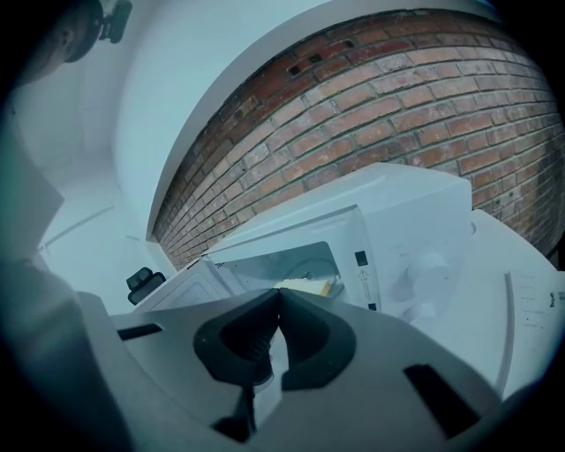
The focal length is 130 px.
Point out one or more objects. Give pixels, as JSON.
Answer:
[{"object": "food", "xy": [306, 285]}]

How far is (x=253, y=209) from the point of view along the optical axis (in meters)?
0.556

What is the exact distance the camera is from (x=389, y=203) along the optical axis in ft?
0.281

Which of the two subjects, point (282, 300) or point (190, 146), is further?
point (190, 146)

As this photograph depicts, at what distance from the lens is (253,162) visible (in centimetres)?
46.6

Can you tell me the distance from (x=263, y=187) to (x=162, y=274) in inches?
72.62

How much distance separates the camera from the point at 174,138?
0.385 metres

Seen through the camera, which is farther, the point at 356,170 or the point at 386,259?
the point at 356,170

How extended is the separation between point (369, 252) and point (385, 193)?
0.068m

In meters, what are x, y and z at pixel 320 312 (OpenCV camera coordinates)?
(0.021, 0.050, 0.066)

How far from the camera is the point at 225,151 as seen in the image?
48.9 centimetres

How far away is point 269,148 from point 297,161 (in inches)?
4.33

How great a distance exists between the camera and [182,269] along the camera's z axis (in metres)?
0.260

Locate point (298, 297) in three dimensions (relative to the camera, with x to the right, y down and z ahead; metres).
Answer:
(0.011, 0.051, 0.086)

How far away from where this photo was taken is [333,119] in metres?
0.313

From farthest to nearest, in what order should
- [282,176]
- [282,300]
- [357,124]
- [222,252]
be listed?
[282,176] → [357,124] → [222,252] → [282,300]

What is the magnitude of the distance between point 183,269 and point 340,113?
574 mm

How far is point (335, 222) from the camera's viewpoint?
137 mm
